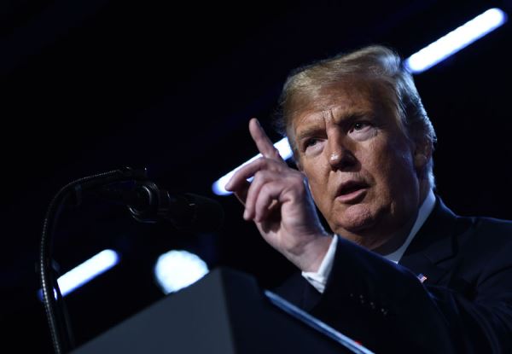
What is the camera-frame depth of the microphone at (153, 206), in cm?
356.4
